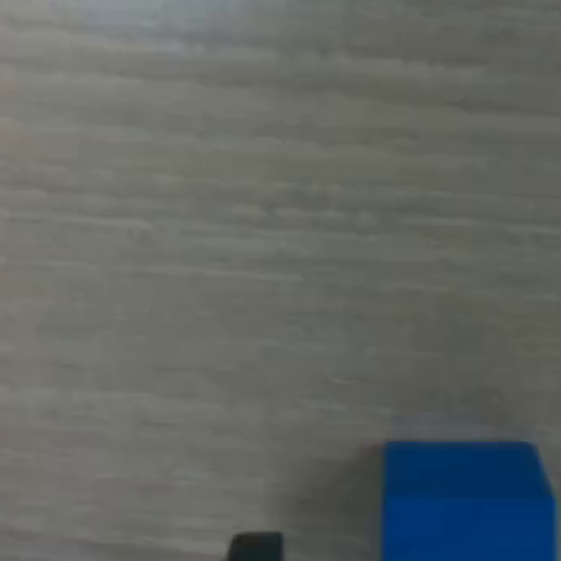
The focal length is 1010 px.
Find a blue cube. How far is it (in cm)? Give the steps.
Position in the image: (468, 517)
Endpoints: (382, 521), (556, 521)
Size in the image = 556 - 382 = 174 px
True size: about 2.5 cm
Depth = focal length * true size / size in the image = 1010 * 2.5 / 174 = 14.5 cm
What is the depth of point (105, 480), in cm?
17.5
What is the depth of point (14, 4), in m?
0.168
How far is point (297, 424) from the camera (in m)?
0.173
